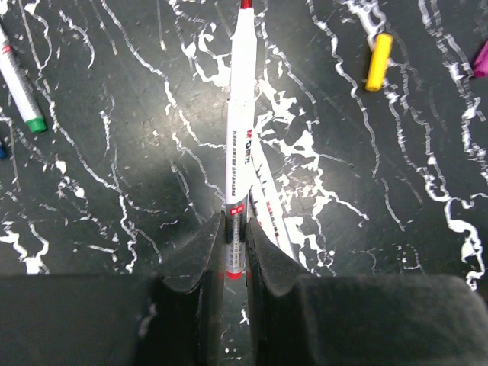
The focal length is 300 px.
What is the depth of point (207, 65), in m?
0.221
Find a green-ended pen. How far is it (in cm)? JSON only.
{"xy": [14, 78], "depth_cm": 19.2}
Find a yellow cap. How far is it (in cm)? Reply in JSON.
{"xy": [380, 57], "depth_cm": 23.6}
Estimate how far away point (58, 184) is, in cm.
21.1
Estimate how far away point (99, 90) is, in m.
0.210
